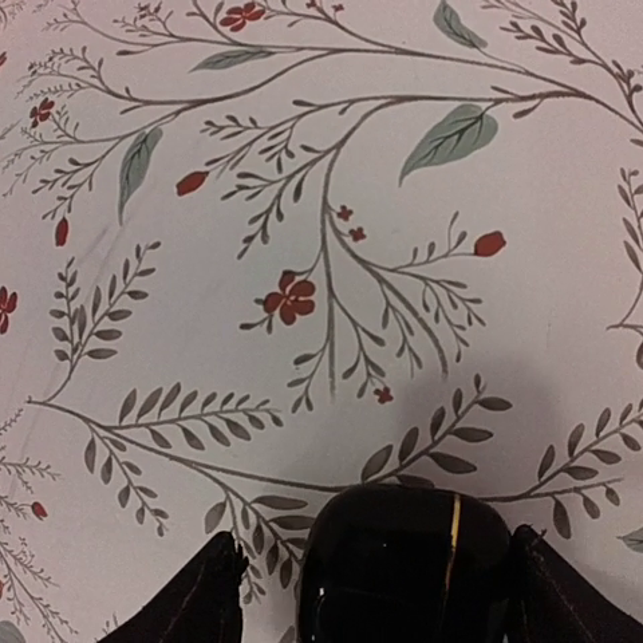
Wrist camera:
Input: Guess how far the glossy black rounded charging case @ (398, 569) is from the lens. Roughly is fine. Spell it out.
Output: Eight centimetres
